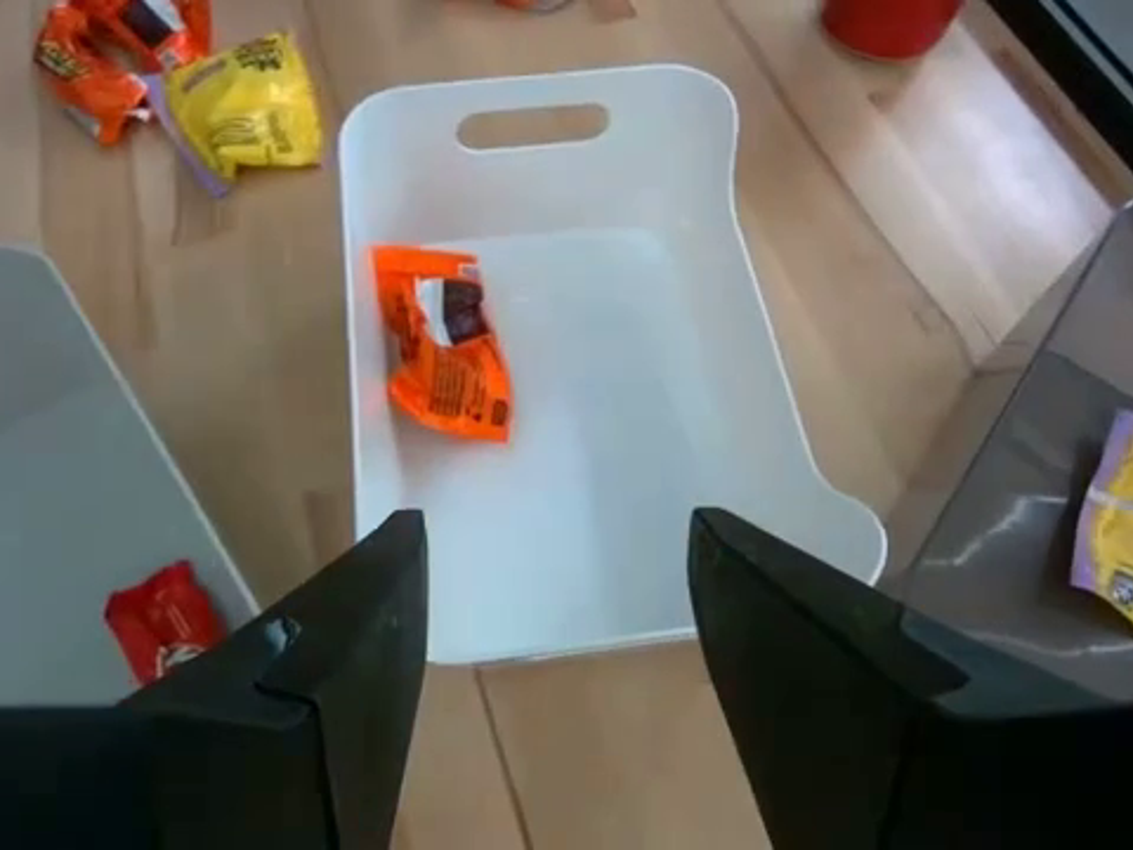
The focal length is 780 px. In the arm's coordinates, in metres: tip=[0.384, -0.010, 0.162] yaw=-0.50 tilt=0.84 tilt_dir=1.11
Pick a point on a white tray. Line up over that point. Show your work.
White tray: pixel (558, 142)
Spot straight below the gripper: (558, 707)
Offset right in the image ≈ 0.005 m
Offset up in the image ≈ 0.204 m
Image right, in the arm's axes = (cos(yaw), sin(yaw)) = (cos(-0.50), sin(-0.50)) = (0.878, -0.479)
Image up, in the arm's axes = (-sin(yaw), cos(yaw)) = (0.479, 0.878)
Move = offset right · image right + offset up · image up = 0.005 · (0.878, -0.479) + 0.204 · (0.479, 0.878) = (0.102, 0.177) m
Target = tip + move = (0.384, -0.010) + (0.102, 0.177) = (0.486, 0.167) m
Length of the move = √(0.102² + 0.177²) = 0.204 m
Lined up before moving (within 0.02 m)? 0.204 ≥ 0.02, so no
